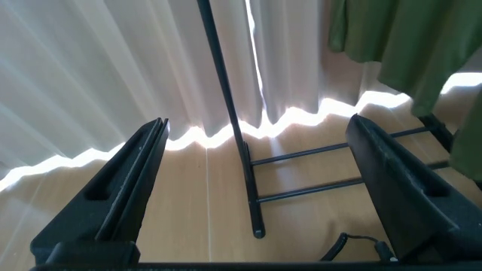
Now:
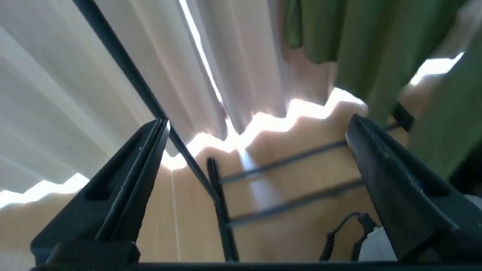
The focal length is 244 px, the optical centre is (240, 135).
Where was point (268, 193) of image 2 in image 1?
[295, 178]
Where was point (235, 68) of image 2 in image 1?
[279, 60]
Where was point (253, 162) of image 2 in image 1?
[282, 150]
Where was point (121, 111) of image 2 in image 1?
[175, 88]
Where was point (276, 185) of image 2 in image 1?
[303, 171]
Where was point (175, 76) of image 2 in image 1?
[228, 61]
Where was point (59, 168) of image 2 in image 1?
[109, 136]
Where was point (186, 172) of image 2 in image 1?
[219, 151]
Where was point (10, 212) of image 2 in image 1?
[60, 175]
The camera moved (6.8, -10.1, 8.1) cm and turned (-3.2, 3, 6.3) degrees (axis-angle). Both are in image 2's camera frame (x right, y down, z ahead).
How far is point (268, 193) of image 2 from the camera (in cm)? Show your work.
In image 1: (295, 178)
Lens distortion: small
Without the rotation = (295, 178) rotated by (3.2, -3, -6.3) degrees = (285, 158)
Shift in y = 158 - 193 = -35 px
Pixels from centre = 158 - 135 = 23 px
Depth = (focal length * move down - pixels from centre * move ahead) / shift = (244 * (-10.1) - 23 * 8.1) / (-35) = (-2464.4 - 186.3) / (-35) = -2650.7 / (-35) = 75.7 cm
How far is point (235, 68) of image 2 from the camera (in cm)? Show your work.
In image 1: (279, 60)
Lens distortion: small
Without the rotation = (279, 60) rotated by (3.2, -3, -6.3) degrees = (257, 42)
Shift in y = 42 - 68 = -26 px
Pixels from centre = 42 - 135 = -93 px
Depth = (focal length * move down - pixels from centre * move ahead) / shift = (244 * (-10.1) - (-93) * 8.1) / (-26) = (-2464.4 - (-753.3)) / (-26) = -1711.1 / (-26) = 65.8 cm
